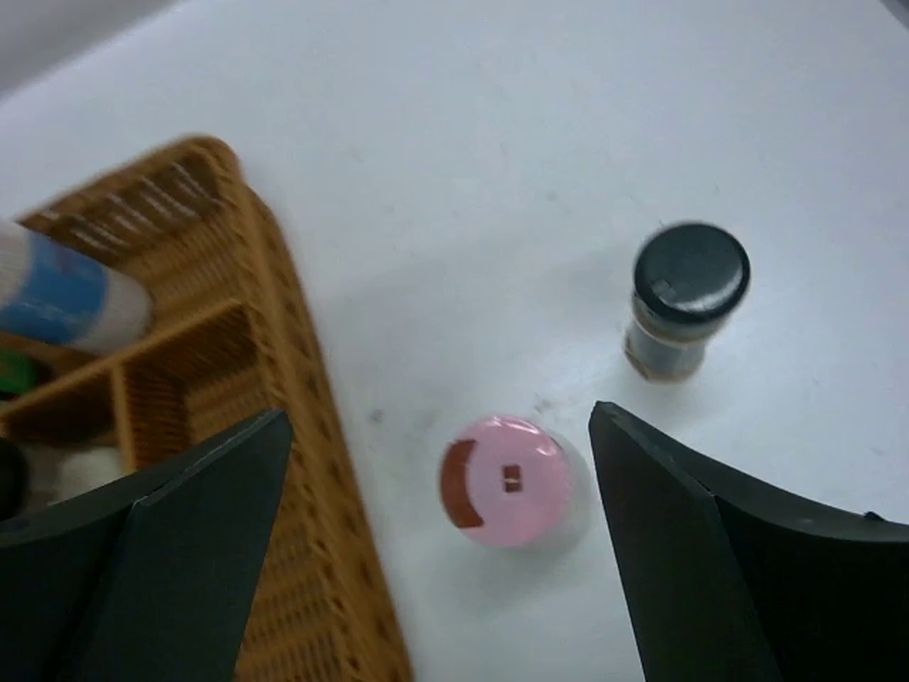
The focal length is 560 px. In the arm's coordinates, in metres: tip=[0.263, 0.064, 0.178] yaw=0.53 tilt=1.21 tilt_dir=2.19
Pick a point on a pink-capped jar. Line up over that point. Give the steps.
Pink-capped jar: at (507, 480)
Going straight down, the gripper lands at: (485, 448)
Offset right in the image ≈ 0.007 m
Offset up in the image ≈ -0.011 m
Image right, in the arm's axes = (cos(yaw), sin(yaw)) = (cos(0.53), sin(0.53)) = (0.863, 0.506)
Image up, in the arm's axes = (-sin(yaw), cos(yaw)) = (-0.506, 0.863)
Move = offset right · image right + offset up · image up = 0.007 · (0.863, 0.506) + (-0.011) · (-0.506, 0.863) = (0.012, -0.006) m
Goal = tip + move = (0.263, 0.064) + (0.012, -0.006) = (0.275, 0.058) m
Length of the move = √(0.012² + (-0.006)²) = 0.013 m
Already lined up (within 0.02 m)? 0.013 < 0.02, so yes
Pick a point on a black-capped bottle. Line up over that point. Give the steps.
Black-capped bottle: at (688, 299)
Going straight down, the gripper lands at: (485, 448)
Offset right in the image ≈ 0.076 m
Offset up in the image ≈ 0.049 m
Image right, in the arm's axes = (cos(yaw), sin(yaw)) = (cos(0.53), sin(0.53)) = (0.863, 0.506)
Image up, in the arm's axes = (-sin(yaw), cos(yaw)) = (-0.506, 0.863)
Move = offset right · image right + offset up · image up = 0.076 · (0.863, 0.506) + 0.049 · (-0.506, 0.863) = (0.041, 0.081) m
Goal = tip + move = (0.263, 0.064) + (0.041, 0.081) = (0.304, 0.145) m
Length of the move = √(0.041² + 0.081²) = 0.091 m
Already lined up (within 0.02 m)? 0.091 ≥ 0.02, so no
